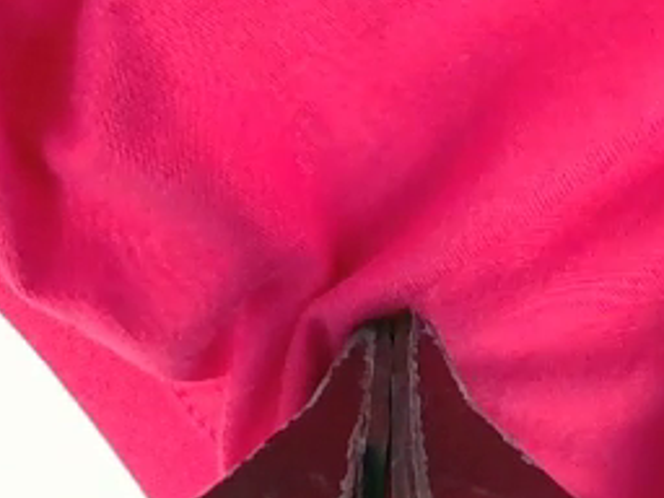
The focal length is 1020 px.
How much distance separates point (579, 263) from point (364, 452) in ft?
0.17

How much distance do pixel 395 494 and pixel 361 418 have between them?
17 millimetres

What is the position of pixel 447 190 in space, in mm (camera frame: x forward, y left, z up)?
(132, -15, 8)

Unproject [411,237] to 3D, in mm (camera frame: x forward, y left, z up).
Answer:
(134, -11, 2)

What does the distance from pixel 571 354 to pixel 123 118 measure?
0.07 metres

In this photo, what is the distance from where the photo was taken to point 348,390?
4.48 inches

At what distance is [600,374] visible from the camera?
0.458 feet

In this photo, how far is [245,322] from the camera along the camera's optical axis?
14.2 cm

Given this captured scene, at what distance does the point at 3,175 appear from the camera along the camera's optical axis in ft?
0.43

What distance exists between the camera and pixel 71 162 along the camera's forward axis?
0.438ft

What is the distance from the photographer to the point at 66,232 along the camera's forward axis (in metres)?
0.14

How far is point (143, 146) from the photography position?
0.434 feet

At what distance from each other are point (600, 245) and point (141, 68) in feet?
0.21

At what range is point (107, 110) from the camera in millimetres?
132

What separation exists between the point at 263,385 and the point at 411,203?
0.111ft

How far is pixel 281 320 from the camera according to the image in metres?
0.14

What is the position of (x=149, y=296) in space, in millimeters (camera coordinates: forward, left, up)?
(138, 24, -6)
